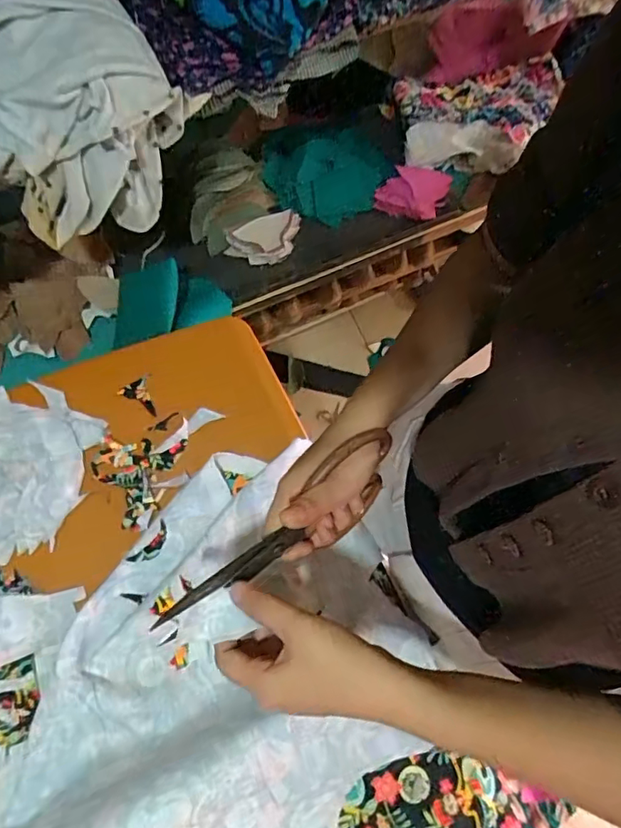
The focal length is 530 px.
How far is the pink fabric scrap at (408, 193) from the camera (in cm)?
79.6
